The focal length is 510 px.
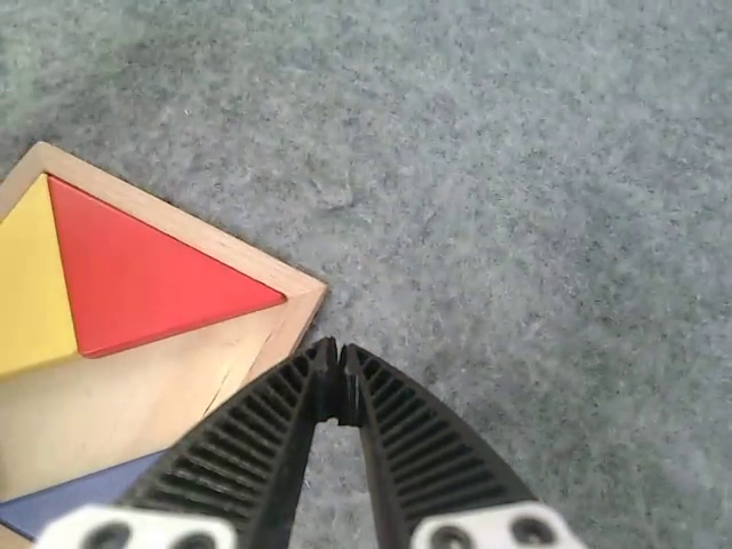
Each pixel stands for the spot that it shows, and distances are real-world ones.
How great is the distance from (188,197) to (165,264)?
1.24 inches

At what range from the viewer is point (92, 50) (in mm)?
214

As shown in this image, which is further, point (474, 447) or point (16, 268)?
point (16, 268)

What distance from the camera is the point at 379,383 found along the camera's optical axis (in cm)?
11.7

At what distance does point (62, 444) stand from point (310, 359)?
102 mm

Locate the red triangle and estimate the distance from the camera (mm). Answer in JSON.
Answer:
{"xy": [137, 275], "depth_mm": 179}

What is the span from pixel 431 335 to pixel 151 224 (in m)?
0.109

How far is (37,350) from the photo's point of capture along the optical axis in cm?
17.0

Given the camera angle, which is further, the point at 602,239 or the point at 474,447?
the point at 602,239

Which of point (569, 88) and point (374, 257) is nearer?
point (374, 257)

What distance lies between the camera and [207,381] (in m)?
0.177

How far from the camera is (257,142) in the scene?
0.684 ft

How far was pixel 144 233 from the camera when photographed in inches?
7.24

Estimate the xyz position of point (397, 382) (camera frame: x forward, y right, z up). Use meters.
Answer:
(0.114, 0.004, -0.024)

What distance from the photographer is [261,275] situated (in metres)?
0.186

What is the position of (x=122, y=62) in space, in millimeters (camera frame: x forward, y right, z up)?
(214, -105, 88)

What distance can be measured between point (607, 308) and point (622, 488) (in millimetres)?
65

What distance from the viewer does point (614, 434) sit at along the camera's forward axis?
0.186 metres
